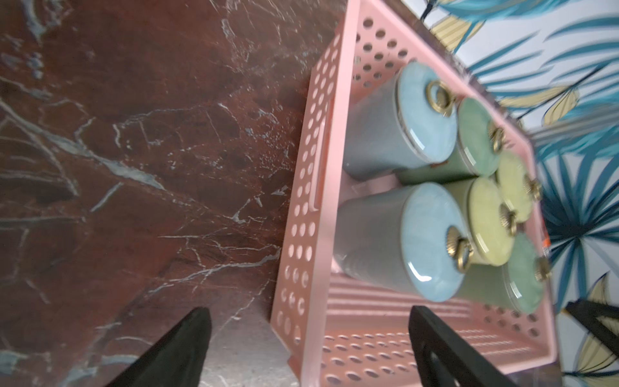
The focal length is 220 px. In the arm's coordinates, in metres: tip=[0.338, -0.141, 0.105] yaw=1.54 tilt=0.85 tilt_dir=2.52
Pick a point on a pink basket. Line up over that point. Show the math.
Pink basket: pixel (338, 320)
Going straight down, the gripper lands at: (247, 281)
Gap right in the picture ≈ 0.086 m
Gap up in the picture ≈ -0.039 m
Picture right, in the arm's axes = (cos(yaw), sin(yaw)) = (cos(1.54), sin(1.54)) = (0.031, 1.000)
Picture up, in the arm's axes = (-sin(yaw), cos(yaw)) = (-1.000, 0.031)
Move = gap right × picture right + gap up × picture up = 0.086 × (0.031, 1.000) + (-0.039) × (-1.000, 0.031) = (0.042, 0.085) m
New position = tip + move = (0.338, -0.141) + (0.042, 0.085) = (0.380, -0.056) m
Length of the move = √(0.042² + 0.085²) = 0.095 m
Lined up already (within 0.02 m)? 0.095 ≥ 0.02, so no
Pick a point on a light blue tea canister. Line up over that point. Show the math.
Light blue tea canister: pixel (403, 247)
Going straight down, the gripper lands at: (247, 281)
Gap right in the picture ≈ 0.074 m
Gap up in the picture ≈ 0.025 m
Picture right, in the arm's axes = (cos(yaw), sin(yaw)) = (cos(1.54), sin(1.54)) = (0.031, 1.000)
Picture up, in the arm's axes = (-sin(yaw), cos(yaw)) = (-1.000, 0.031)
Move = gap right × picture right + gap up × picture up = 0.074 × (0.031, 1.000) + 0.025 × (-1.000, 0.031) = (-0.023, 0.075) m
New position = tip + move = (0.338, -0.141) + (-0.023, 0.075) = (0.315, -0.066) m
Length of the move = √((-0.023)² + 0.075²) = 0.078 m
Lined up already (within 0.02 m)? 0.078 ≥ 0.02, so no
